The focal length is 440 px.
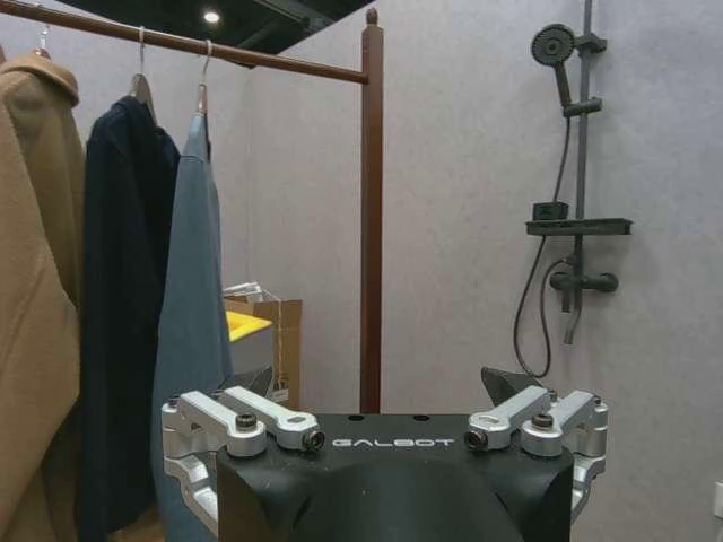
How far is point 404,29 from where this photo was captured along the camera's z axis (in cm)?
185.9

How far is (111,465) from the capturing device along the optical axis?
560 mm

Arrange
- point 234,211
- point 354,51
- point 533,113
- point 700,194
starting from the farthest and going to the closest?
point 234,211
point 354,51
point 533,113
point 700,194

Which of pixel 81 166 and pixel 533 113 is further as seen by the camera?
pixel 533 113

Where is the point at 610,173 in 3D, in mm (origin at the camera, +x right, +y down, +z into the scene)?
(754, -299, 1303)

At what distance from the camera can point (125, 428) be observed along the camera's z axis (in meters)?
0.579

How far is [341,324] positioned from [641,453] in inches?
51.50

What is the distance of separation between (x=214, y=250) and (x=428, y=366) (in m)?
1.345

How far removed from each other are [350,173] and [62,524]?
5.887 ft

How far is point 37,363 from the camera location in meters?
0.484

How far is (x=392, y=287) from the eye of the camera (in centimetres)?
192.5

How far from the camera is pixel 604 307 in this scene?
1318mm

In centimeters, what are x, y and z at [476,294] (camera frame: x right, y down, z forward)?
(44.1, 7.5, 163.1)

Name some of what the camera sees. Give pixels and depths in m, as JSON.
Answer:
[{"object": "wall shower", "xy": [562, 182], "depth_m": 1.401}]

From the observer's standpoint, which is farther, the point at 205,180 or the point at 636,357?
the point at 636,357

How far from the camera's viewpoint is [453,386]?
1.708 metres

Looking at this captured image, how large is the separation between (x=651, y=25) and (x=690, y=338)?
0.872 metres

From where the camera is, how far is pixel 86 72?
2135 millimetres
